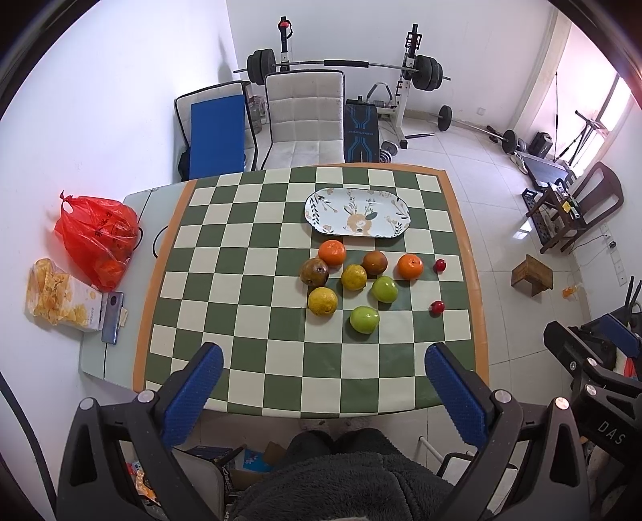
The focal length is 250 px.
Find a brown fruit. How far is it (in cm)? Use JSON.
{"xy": [375, 263], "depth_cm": 55.2}
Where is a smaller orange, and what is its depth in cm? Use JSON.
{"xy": [331, 252], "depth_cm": 56.1}
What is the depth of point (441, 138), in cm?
200.7
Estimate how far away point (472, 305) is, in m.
0.54
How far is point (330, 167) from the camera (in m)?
0.74
